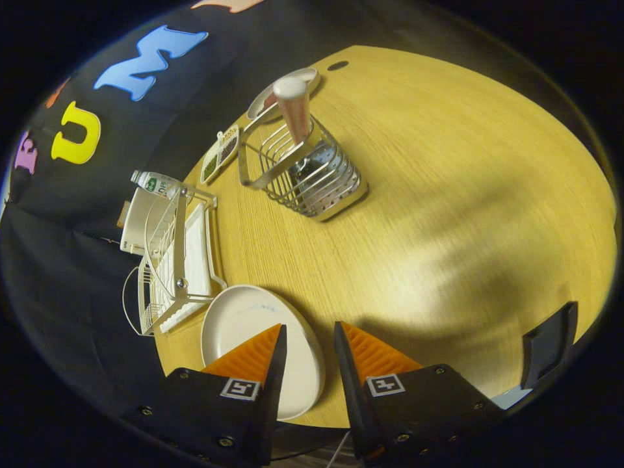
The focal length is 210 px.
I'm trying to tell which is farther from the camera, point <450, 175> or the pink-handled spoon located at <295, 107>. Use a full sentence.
In terms of distance to the camera, between point <450, 175> and the pink-handled spoon located at <295, 107> the larger belongs to point <450, 175>.
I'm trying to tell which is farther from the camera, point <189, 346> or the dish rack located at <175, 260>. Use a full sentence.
In terms of distance to the camera, between point <189, 346> and the dish rack located at <175, 260> the larger belongs to point <189, 346>.
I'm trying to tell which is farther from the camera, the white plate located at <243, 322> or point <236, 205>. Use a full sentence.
In terms of distance to the camera, between the white plate located at <243, 322> and point <236, 205> the larger belongs to point <236, 205>.
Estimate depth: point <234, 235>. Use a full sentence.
The distance from the camera to point <234, 235> is 32.7 cm.
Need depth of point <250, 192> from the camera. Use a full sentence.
The camera is separated from point <250, 192> by 33.8 cm.
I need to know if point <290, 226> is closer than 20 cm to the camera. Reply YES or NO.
NO
